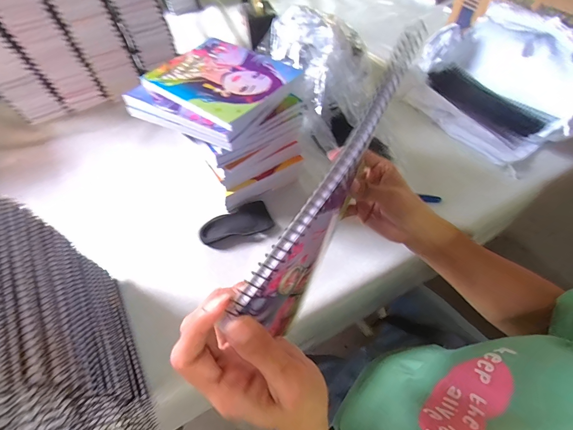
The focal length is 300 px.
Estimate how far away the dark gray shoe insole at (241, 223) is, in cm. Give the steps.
Opposite edges: (198, 235), (269, 213)
True size: about 12.5 cm
Size in the image = sqrt((269 - 198)^2 + (235 - 213)^2) = 74 px
Distance = focal length * true size / size in the image = 300 * 12.5 / 74 = 50.7 cm
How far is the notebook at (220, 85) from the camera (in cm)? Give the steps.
Opposite edges: (141, 83), (301, 72)
True size: about 23.2 cm
Size in the image = sqrt((301 - 141)^2 + (83 - 72)^2) = 160 px
Distance = focal length * true size / size in the image = 300 * 23.2 / 160 = 43.5 cm
